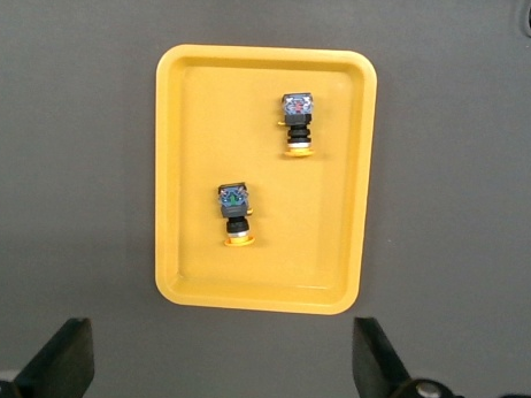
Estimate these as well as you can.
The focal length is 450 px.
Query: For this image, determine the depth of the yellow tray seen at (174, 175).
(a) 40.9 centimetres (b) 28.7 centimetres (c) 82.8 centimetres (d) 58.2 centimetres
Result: (d) 58.2 centimetres
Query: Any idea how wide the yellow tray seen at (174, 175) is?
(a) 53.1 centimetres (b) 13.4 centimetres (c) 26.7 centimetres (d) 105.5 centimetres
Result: (c) 26.7 centimetres
